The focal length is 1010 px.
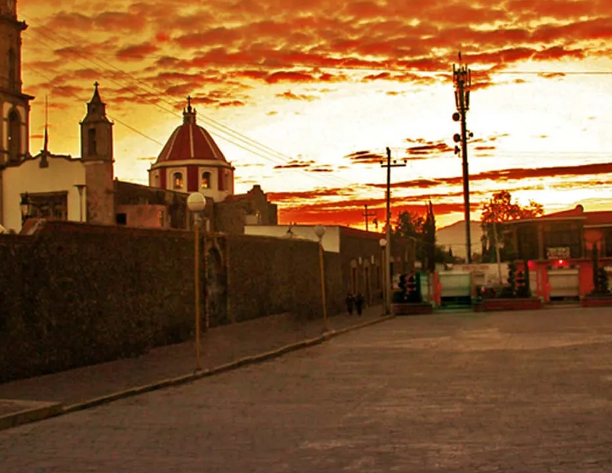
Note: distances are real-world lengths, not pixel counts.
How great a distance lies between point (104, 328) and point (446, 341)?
10.5 m

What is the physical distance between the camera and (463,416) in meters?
12.4

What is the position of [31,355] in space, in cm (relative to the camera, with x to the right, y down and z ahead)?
(-494, 215, 1833)

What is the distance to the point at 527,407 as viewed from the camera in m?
13.2

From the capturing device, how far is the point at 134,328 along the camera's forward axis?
2305 cm

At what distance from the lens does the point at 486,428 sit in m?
11.4

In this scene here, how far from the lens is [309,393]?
1575cm

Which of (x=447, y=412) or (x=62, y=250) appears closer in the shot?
(x=447, y=412)

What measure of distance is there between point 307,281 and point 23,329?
25.3 metres

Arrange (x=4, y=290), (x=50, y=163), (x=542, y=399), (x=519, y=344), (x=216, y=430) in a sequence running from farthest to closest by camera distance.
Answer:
1. (x=50, y=163)
2. (x=519, y=344)
3. (x=4, y=290)
4. (x=542, y=399)
5. (x=216, y=430)

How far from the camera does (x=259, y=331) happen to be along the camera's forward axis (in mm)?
32631

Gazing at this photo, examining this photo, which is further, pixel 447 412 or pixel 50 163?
pixel 50 163

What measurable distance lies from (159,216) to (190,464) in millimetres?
47821

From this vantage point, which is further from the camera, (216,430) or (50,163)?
(50,163)

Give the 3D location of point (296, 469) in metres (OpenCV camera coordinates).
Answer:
(-0.08, 2.09, 9.14)

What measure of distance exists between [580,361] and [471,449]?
1104 centimetres

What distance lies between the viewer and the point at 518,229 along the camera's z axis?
7377 centimetres

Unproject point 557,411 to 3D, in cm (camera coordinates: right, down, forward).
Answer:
(317, 220, 1275)

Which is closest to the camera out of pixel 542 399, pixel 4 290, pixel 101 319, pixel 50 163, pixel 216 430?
pixel 216 430

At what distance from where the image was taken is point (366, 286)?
64.2m

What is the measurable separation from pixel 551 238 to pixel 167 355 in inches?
2085

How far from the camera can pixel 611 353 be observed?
22133 millimetres

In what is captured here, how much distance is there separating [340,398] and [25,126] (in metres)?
46.5
